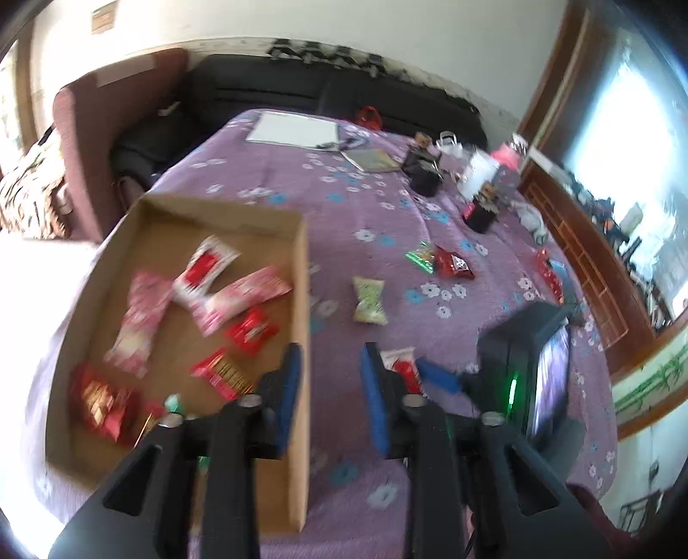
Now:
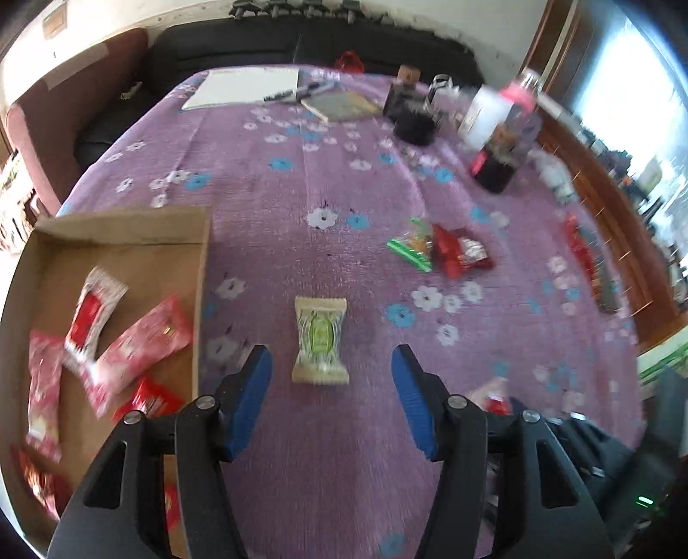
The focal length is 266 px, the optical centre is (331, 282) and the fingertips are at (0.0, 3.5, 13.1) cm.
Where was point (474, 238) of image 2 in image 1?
[461, 258]
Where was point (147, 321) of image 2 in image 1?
[259, 274]
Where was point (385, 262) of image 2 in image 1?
[404, 266]
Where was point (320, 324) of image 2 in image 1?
[369, 291]
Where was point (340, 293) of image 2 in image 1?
[378, 278]
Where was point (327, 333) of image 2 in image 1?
[373, 297]
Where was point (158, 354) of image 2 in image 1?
[268, 295]
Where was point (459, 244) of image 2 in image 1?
[452, 259]
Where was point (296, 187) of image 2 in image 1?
[347, 214]
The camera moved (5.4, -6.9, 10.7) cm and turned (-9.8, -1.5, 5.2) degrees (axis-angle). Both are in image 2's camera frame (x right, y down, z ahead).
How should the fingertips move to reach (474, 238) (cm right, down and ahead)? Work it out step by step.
In image 1: (461, 258)
Lens distortion: significant, but it mostly cancels in the depth
Corrected for the turn = (461, 258) rotated by (9.8, 1.5, -5.2) degrees = (470, 198)
Disparity in y = 198 - 238 = -40 px
Pixels from centre = 198 - 282 = -84 px
Depth = (focal length * move down - pixels from centre * move ahead) / disparity = (266 * (-6.9) - (-84) * 10.7) / (-40) = (-1835.4 - (-898.8)) / (-40) = -936.6 / (-40) = 23.4 cm
Right of the camera ≈ 14.2 cm
Down from the camera ≈ -4.4 cm
From the fingertips = (right, down, depth) - fingertips = (14.2, -4.4, 23.4) - (0.0, 3.5, 13.1) = (14.2, -7.9, 10.3) cm
Between the fingers? no
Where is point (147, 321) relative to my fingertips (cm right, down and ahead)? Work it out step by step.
In image 1: (259, 274)
Lens distortion: too large to triangulate
Depth ≈ 14.1 cm
Right of the camera ≈ -11.9 cm
Down from the camera ≈ 2.6 cm
From the fingertips = (right, down, depth) - fingertips = (-11.9, 2.6, 14.1) - (0.0, 3.5, 13.1) = (-11.9, -0.9, 1.0) cm
Between the fingers? no
